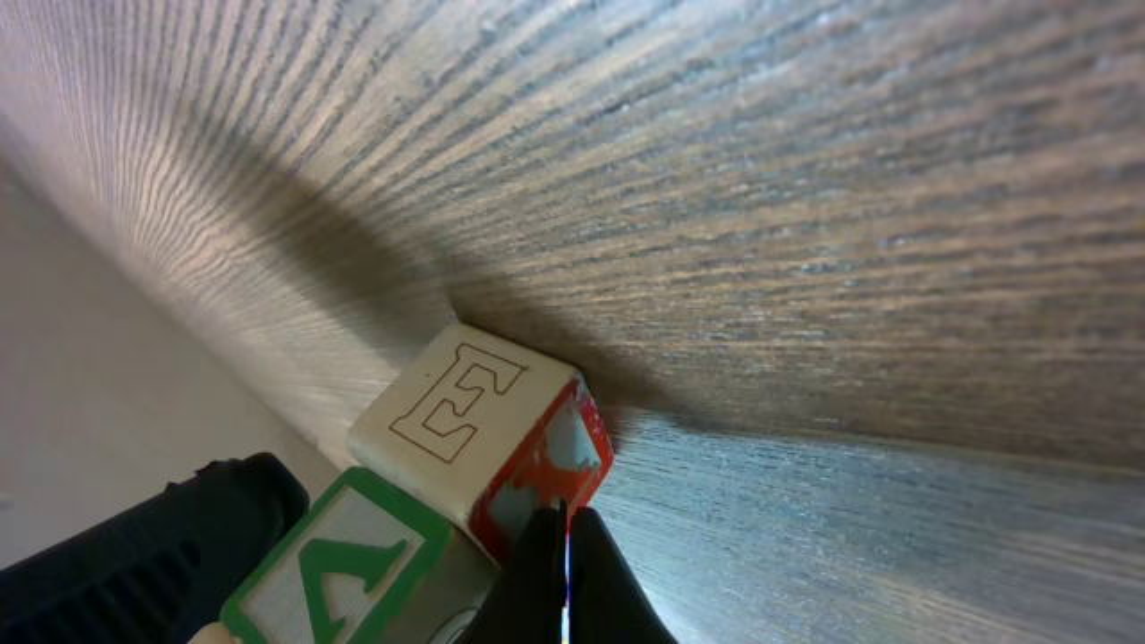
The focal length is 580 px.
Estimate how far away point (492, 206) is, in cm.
7.6
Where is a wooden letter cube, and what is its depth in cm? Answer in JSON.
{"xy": [478, 432], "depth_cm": 8.9}
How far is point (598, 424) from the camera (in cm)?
10.1
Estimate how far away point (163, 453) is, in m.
0.561
